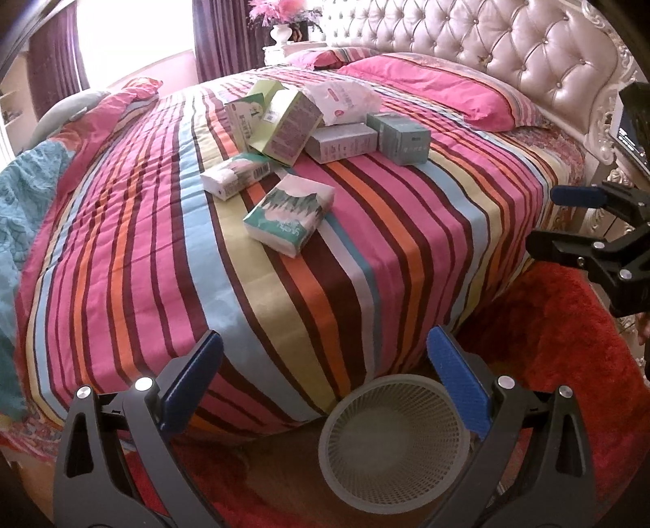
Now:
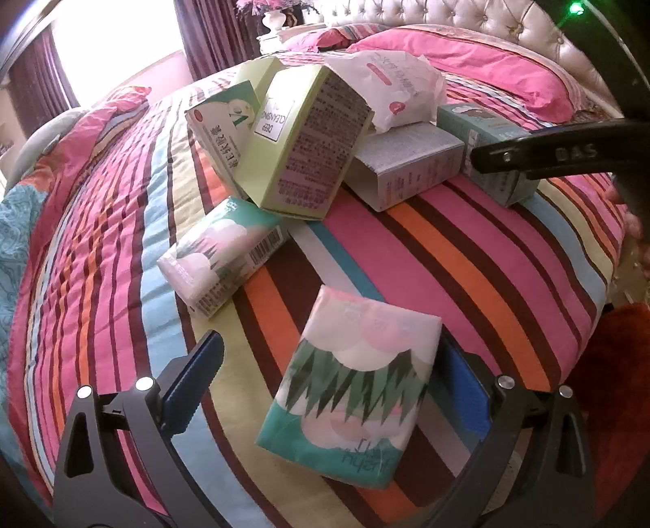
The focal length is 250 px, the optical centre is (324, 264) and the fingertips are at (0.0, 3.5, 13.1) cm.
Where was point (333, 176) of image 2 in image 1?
[299, 144]
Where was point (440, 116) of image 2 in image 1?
[368, 119]
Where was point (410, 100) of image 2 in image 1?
[347, 109]
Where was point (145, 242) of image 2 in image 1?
[181, 177]
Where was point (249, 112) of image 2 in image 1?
[260, 110]
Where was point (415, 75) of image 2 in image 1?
[355, 95]
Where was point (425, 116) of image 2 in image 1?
[358, 119]
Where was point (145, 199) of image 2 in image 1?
[178, 157]
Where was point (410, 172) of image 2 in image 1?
[338, 144]
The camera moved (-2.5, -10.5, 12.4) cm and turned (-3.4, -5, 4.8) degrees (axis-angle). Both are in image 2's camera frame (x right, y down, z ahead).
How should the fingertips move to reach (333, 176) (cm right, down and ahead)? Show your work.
Match in image 1: (299, 144)
Lens distortion: too large to triangulate
Depth: about 14.3 cm
Right of the camera: about 0.5 cm
Down from the camera: about -5.2 cm
From the fingertips = (right, down, depth) - fingertips = (0.5, -5.2, 14.3) - (0.0, 3.5, 13.1) = (0.5, -8.7, 1.2) cm
Would the fingertips close on that exact spot? no
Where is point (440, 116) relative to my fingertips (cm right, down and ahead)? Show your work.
Match in image 1: (368, 119)
Lens distortion: too large to triangulate
Depth: about 15.7 cm
Right of the camera: about 9.2 cm
Down from the camera: about -11.8 cm
From the fingertips = (right, down, depth) - fingertips = (9.2, -11.8, 15.7) - (0.0, 3.5, 13.1) = (9.2, -15.3, 2.6) cm
Would the fingertips close on that exact spot? no
